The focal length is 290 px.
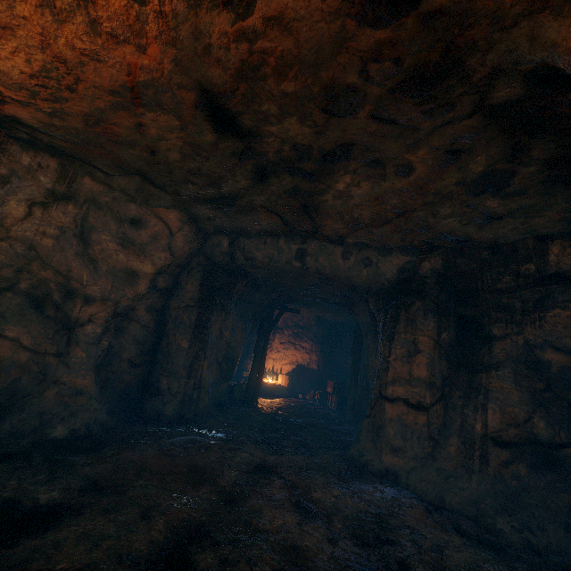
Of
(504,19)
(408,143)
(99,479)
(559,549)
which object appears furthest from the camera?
(559,549)

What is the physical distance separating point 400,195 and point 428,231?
140 centimetres

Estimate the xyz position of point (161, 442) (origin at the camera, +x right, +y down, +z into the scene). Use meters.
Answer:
(-2.36, 3.00, 5.44)

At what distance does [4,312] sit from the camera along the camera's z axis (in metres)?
5.70

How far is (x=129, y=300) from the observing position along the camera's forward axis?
6906 millimetres

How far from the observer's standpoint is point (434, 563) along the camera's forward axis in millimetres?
3621

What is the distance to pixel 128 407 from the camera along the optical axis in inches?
292

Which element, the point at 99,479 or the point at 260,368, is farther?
the point at 260,368

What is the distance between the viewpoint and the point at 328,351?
16.2 metres

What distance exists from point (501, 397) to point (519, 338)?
4.76ft

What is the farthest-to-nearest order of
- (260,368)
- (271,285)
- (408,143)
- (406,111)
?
1. (260,368)
2. (271,285)
3. (408,143)
4. (406,111)

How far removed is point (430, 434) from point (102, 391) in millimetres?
7558

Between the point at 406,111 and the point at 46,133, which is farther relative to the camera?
the point at 46,133

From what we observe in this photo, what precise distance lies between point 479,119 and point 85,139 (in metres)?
5.00

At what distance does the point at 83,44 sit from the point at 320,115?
7.77 feet

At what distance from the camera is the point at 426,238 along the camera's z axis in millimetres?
6203

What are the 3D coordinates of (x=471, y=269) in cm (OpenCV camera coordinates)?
(406, -34, 624)

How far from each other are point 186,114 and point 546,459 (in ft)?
28.1

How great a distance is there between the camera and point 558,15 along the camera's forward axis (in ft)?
6.33

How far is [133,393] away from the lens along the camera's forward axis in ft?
25.0

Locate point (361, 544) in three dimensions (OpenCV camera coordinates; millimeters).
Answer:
(1009, 3429, 3777)

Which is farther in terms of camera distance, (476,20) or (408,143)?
(408,143)

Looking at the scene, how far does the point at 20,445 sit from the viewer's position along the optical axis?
15.3 ft
